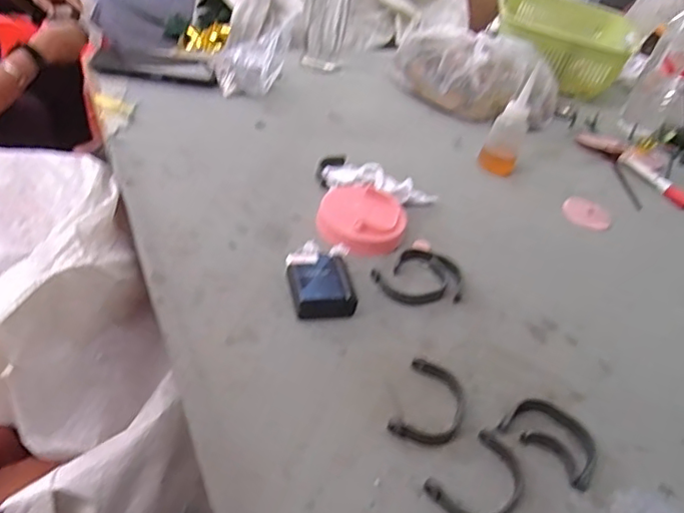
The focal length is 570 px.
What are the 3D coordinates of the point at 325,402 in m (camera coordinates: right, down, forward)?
(-0.013, 0.115, 0.450)

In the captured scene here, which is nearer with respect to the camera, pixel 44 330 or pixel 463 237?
pixel 44 330

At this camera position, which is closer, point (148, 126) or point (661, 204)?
point (148, 126)

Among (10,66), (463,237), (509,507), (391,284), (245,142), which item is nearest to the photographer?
(509,507)

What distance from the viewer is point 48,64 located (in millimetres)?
1139

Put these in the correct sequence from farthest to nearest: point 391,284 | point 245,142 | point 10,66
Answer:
point 10,66 > point 245,142 > point 391,284

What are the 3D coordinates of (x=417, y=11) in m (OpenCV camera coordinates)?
(0.162, -0.527, 1.230)

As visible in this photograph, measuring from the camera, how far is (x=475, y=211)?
69.0 cm

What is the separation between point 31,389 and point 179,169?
297 mm

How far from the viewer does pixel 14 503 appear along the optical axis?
410mm

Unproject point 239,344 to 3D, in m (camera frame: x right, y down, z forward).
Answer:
(-0.086, 0.074, 0.482)

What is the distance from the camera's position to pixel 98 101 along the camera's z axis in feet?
2.372

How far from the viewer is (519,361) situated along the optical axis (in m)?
0.524

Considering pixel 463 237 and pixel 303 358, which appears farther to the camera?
pixel 463 237

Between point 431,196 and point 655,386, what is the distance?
1.006 feet

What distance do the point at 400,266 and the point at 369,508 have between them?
0.821 ft

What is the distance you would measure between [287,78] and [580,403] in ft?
2.006

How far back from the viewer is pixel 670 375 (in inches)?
21.13

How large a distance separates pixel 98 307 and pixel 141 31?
44.75 inches

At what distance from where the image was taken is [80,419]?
0.482m

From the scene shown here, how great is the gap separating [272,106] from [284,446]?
509 millimetres

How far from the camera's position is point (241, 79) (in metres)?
0.790

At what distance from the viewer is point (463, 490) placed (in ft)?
1.368
